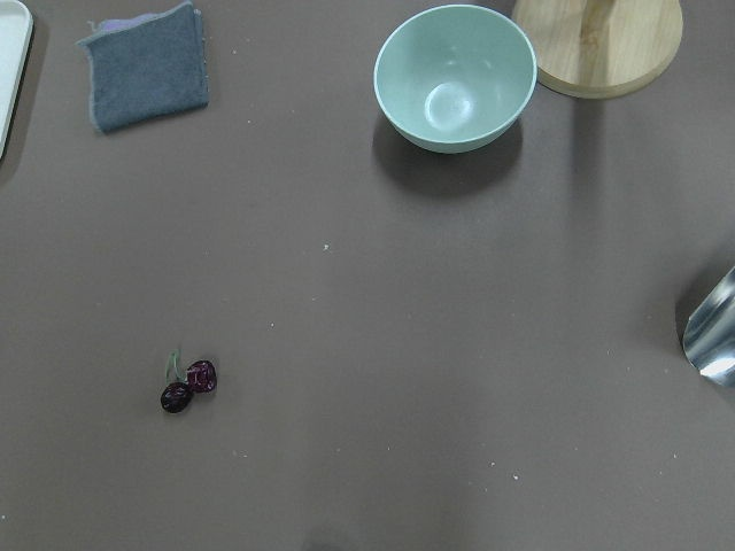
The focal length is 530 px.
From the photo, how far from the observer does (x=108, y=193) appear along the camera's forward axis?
53.3 centimetres

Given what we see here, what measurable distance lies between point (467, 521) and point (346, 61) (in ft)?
1.416

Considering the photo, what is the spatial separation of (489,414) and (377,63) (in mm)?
308

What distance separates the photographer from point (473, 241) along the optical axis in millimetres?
463

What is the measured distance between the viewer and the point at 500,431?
0.421 m

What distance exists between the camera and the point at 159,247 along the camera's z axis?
50.8cm

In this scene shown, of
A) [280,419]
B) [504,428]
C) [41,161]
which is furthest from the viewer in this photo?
[41,161]

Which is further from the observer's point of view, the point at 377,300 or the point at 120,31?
the point at 120,31

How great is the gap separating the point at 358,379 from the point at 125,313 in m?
0.230

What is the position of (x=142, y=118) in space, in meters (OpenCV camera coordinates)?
(-0.231, -0.158, 0.542)

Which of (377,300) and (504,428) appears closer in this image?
(504,428)

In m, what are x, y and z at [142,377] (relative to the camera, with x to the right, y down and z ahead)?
(-0.203, 0.093, 0.478)

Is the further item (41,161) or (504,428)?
(41,161)

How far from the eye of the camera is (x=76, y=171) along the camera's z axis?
0.545 metres

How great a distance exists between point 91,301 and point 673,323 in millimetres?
513

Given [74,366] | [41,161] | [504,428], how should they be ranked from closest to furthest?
[504,428], [74,366], [41,161]

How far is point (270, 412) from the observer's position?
452 mm

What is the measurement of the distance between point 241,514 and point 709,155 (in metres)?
0.494

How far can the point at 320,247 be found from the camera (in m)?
0.483

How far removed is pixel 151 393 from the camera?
47.3 centimetres

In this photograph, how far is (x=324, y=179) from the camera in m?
0.500

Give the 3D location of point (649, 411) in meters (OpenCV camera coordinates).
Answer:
(0.216, 0.106, 0.408)

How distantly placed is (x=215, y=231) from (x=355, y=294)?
0.494 feet
